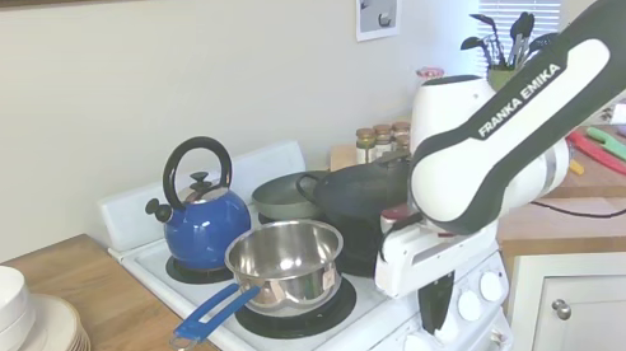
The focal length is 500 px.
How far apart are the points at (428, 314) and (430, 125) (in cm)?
27.5
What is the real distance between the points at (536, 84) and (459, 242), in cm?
30.2
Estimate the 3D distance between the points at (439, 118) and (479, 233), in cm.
19.8
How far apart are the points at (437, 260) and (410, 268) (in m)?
0.05
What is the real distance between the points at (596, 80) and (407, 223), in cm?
27.9
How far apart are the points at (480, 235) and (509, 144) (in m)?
0.29
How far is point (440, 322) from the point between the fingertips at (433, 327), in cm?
1.8
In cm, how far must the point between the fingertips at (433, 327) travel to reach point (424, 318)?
2.0
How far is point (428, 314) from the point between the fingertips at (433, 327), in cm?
3.0
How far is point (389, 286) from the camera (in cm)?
59.3
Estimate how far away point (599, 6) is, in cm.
34.8
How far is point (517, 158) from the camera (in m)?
0.41
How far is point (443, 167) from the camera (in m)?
0.45
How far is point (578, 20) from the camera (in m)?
0.36
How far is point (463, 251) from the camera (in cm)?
65.4
